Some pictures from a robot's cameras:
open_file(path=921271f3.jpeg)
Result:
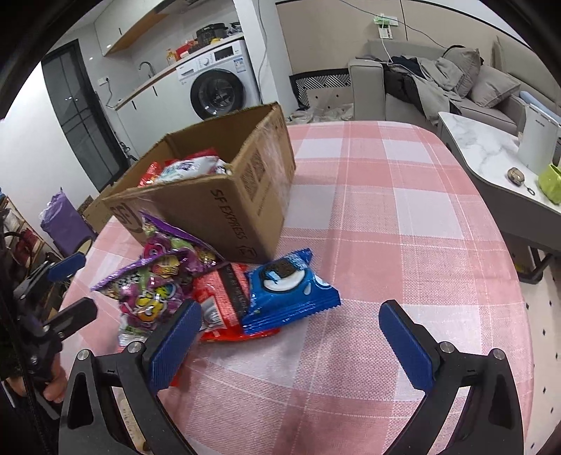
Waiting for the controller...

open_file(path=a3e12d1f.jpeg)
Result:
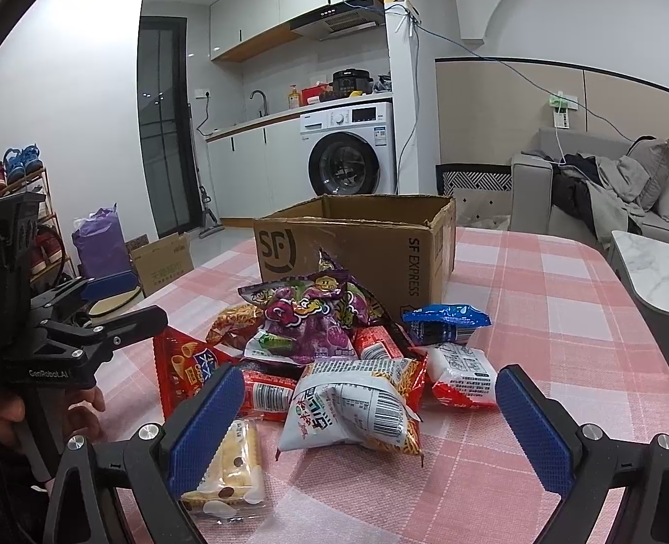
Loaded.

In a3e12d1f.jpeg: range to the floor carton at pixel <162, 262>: 158.5 centimetres
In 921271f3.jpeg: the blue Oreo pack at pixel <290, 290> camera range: 14.8 centimetres
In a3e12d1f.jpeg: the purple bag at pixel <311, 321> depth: 23.8 centimetres
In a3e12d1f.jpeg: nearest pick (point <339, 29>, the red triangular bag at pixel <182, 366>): the red triangular bag at pixel <182, 366>
